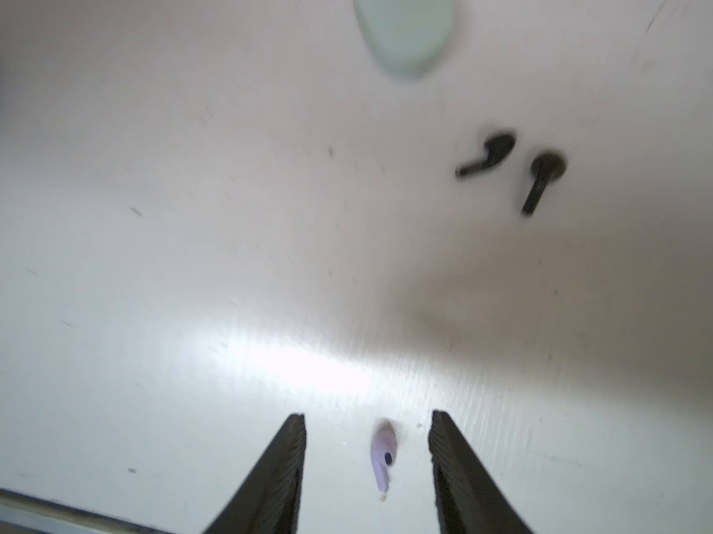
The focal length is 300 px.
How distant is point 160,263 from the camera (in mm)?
176

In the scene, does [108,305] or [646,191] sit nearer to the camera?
[646,191]

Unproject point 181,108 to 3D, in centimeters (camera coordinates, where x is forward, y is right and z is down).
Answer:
(17.1, -9.8, -8.4)

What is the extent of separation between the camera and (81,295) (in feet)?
0.595

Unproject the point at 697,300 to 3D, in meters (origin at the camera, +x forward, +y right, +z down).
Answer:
(0.153, 0.183, 0.017)

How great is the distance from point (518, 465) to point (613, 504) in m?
0.055

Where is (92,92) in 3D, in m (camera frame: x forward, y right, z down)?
(0.175, -0.149, -0.093)

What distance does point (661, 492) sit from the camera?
160 mm

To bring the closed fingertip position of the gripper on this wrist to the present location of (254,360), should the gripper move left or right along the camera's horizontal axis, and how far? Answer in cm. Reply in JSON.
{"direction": "left", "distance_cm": 6.0}

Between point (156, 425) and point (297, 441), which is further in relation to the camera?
point (156, 425)

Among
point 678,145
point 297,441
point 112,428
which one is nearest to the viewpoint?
point 297,441

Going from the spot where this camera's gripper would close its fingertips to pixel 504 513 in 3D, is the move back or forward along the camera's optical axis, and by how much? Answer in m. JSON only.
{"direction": "back", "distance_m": 0.037}

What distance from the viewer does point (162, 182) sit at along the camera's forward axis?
0.570 feet

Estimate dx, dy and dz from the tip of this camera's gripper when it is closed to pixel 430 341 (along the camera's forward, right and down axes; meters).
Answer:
(0.070, 0.038, -0.009)

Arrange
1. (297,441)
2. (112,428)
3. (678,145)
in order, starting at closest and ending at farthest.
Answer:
(297,441) < (678,145) < (112,428)

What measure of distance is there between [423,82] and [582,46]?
8.5cm

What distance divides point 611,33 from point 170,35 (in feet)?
0.785

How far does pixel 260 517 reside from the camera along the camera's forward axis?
60 mm

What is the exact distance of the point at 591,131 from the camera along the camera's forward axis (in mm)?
153

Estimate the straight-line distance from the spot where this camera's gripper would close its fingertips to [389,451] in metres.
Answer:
0.088

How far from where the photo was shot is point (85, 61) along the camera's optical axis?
0.571ft

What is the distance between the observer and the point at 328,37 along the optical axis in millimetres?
162

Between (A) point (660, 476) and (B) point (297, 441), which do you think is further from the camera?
(A) point (660, 476)

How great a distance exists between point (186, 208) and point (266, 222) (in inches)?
1.83

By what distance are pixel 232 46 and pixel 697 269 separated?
0.907 ft

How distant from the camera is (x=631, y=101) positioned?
151 millimetres

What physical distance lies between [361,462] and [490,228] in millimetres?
142
